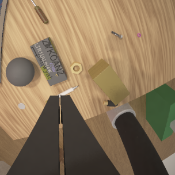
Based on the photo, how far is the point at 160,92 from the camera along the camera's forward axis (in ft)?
3.852

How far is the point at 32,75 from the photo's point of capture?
235 millimetres

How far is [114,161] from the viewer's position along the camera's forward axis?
225.6 centimetres

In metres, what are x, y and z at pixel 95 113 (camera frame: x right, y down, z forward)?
(0.028, 0.080, 0.377)

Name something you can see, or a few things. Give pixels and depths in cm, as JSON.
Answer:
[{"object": "pen", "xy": [66, 91], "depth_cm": 31.1}, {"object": "block", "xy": [108, 81], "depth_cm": 26.5}, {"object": "box", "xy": [49, 61], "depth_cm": 24.4}, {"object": "ball", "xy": [20, 72], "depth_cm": 20.8}, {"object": "nut", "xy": [76, 70], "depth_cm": 29.3}, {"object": "screwdriver", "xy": [36, 7], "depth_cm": 20.0}]

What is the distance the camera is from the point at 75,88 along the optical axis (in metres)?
0.314

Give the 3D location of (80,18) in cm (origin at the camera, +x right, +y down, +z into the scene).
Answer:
(-0.8, -15.4, 24.2)

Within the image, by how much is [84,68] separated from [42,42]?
12.2 centimetres

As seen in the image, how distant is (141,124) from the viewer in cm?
176.7

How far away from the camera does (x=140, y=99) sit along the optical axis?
149.4cm

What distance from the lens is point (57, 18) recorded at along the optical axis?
231mm

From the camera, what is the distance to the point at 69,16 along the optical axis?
0.235 meters
